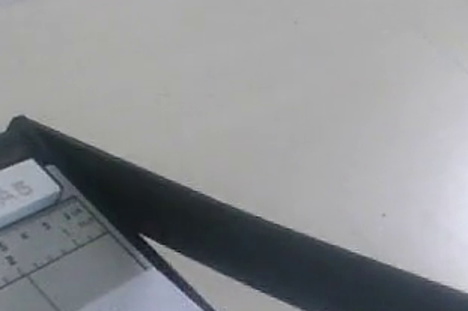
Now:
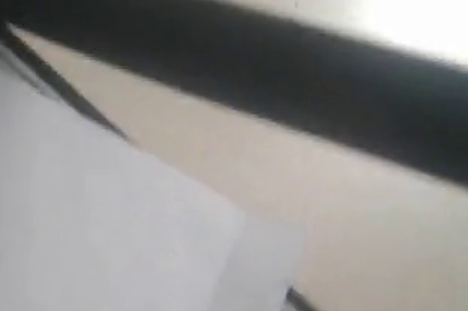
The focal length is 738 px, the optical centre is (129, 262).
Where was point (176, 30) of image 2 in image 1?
[270, 252]
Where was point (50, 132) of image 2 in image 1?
out of view
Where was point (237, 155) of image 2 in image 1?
out of view
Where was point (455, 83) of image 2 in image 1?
out of view
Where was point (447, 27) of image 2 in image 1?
out of view
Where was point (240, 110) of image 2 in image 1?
out of view
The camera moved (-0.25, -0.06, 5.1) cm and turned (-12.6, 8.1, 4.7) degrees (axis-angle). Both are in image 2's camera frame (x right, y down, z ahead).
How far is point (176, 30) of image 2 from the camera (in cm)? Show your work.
Match in image 1: (270, 252)
Lens distortion: small
With the camera's turn undone = (270, 252) rotated by (12.6, -8.1, -4.7) degrees = (158, 80)
Disparity in y = 80 - 30 = 50 px
Pixels from centre = 80 - 262 = -182 px
Depth = (focal length × move down - pixels from centre × move ahead) / disparity = (738 × (-0.06) - (-182) × 5.1) / 50 = (-44.28 - (-928.2)) / 50 = 883.92 / 50 = 17.7 cm
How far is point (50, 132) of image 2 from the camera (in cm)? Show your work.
Match in image 1: out of view, so can't triangulate
Depth ≈ 20.0 cm
